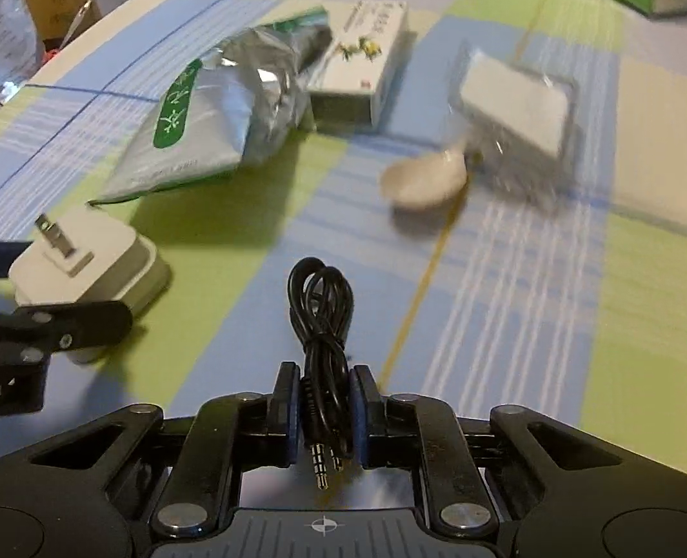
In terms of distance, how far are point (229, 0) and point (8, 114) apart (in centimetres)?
23.4

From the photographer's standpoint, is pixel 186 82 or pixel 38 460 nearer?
pixel 38 460

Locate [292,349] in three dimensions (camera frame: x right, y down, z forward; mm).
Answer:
(-20, 28, 187)

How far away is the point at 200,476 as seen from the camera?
6.5cm

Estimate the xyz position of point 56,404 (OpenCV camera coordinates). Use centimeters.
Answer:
(-12.2, 5.5, 17.7)

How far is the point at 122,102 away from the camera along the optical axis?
1.031 ft

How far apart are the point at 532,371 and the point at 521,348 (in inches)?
0.42

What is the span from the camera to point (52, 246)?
0.600 ft

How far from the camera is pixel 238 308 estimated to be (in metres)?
0.201

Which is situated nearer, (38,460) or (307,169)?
(38,460)

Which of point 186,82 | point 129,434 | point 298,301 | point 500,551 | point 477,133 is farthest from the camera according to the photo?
point 186,82

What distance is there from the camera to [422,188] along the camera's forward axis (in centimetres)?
21.8

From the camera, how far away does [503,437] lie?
0.081 meters

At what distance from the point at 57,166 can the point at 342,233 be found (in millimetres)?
207

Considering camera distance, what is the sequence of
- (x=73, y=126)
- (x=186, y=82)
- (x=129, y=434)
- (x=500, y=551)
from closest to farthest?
(x=500, y=551) < (x=129, y=434) < (x=186, y=82) < (x=73, y=126)

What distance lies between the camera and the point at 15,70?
2.801 ft

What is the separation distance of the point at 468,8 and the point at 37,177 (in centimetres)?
35.5

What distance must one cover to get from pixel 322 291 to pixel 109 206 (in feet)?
0.472

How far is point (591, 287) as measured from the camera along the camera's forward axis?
0.191 m

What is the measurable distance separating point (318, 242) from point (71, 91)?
28.4 centimetres

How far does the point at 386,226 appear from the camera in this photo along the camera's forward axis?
22.0cm

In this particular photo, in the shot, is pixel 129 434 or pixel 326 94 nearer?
pixel 129 434

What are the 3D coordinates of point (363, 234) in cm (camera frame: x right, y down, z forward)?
(0.9, -2.0, 21.9)
